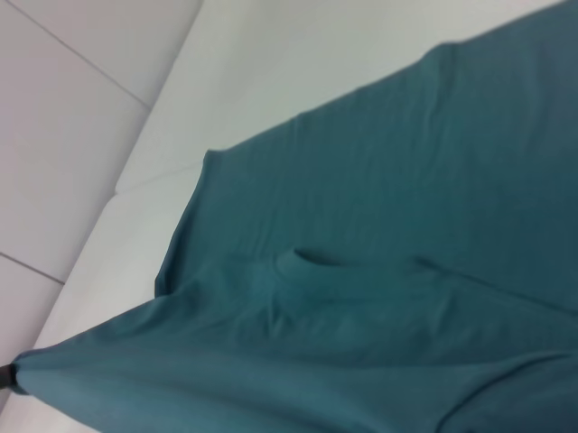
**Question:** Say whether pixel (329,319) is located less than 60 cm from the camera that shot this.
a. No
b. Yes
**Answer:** b. Yes

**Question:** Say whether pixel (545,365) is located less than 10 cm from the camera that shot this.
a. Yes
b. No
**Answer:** b. No

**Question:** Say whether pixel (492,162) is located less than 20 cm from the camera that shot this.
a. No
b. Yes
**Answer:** a. No

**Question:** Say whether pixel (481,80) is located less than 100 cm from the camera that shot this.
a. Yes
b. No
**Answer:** a. Yes

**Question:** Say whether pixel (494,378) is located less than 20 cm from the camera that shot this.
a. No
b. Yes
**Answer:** a. No

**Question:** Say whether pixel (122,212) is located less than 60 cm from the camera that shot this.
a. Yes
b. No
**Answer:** b. No

